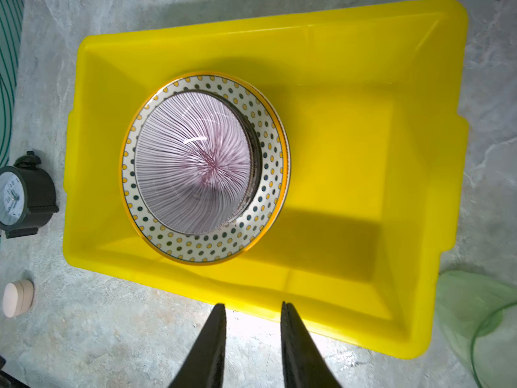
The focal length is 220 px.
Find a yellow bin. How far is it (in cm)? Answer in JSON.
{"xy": [356, 73], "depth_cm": 23.2}
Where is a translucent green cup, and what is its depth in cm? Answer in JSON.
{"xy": [494, 319], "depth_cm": 15.0}
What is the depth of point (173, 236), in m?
0.269
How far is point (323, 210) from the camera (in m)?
0.262
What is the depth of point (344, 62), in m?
0.216
